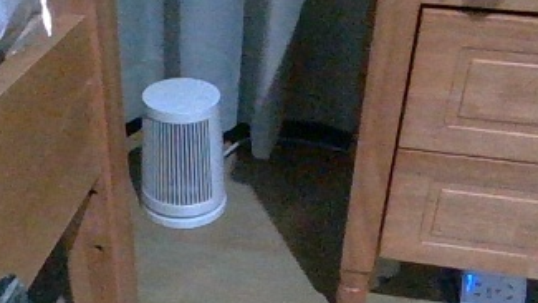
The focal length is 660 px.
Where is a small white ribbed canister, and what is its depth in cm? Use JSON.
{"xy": [184, 191], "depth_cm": 95.2}
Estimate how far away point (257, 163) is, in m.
1.073
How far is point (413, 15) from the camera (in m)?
0.582
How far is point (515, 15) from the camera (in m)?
0.568
